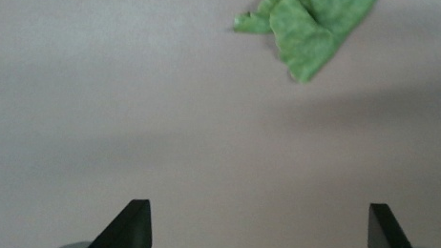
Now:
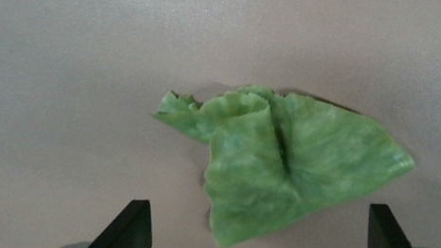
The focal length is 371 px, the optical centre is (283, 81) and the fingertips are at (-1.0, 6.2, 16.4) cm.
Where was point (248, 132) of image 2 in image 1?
[287, 9]
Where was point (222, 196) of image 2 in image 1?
[291, 57]
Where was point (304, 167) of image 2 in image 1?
[325, 16]
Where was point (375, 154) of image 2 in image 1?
out of view
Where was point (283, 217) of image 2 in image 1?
[329, 49]
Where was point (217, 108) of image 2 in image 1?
[265, 4]
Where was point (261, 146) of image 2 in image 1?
[297, 13]
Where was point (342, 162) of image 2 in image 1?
[344, 2]
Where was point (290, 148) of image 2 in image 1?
[314, 10]
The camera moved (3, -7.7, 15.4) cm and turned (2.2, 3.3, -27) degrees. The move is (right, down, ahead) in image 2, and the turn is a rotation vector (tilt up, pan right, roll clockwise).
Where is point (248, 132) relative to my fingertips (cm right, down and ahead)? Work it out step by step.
Same point in image 1: (287, 9)
Lens distortion: small
Corrected for the turn = (287, 9) rotated by (-2.2, -3.3, 27) degrees = (295, 28)
Parallax in y = 28 − 132 = -104 px
Pixels from centre = 28 − 81 = -53 px
Depth = (focal length × move down − pixels from centre × move ahead) / parallax = (371 × (-7.7) − (-53) × 15.4) / (-104) = (-2856.7 − (-816.2)) / (-104) = -2040.5 / (-104) = 19.6 cm
Right of the camera = (x − centre x) × depth / focal length = (248 − 283) × 19.6 / 371 = -1.8 cm
Down from the camera = (y − centre y) × depth / focal length = (132 − 81) × 19.6 / 371 = 2.7 cm
Offset = (right, down, depth) − fingertips = (-1.8, 2.7, 19.6) − (-1.0, 6.2, 16.4) = (-0.8, -3.5, 3.2) cm
Between the fingers? no
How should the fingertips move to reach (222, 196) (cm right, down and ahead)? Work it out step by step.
Same point in image 1: (291, 57)
Lens distortion: small
Corrected for the turn = (291, 57) rotated by (-2.2, -3.3, 27) degrees = (277, 72)
Parallax in y = 72 − 196 = -124 px
Pixels from centre = 72 − 81 = -9 px
Depth = (focal length × move down − pixels from centre × move ahead) / parallax = (371 × (-7.7) − (-9) × 15.4) / (-124) = (-2856.7 − (-138.6)) / (-124) = -2718.1 / (-124) = 21.9 cm
Right of the camera = (x − centre x) × depth / focal length = (222 − 283) × 21.9 / 371 = -3.6 cm
Down from the camera = (y − centre y) × depth / focal length = (196 − 81) × 21.9 / 371 = 6.8 cm
Offset = (right, down, depth) − fingertips = (-3.6, 6.8, 21.9) − (-1.0, 6.2, 16.4) = (-2.6, 0.6, 5.5) cm
Between the fingers? no
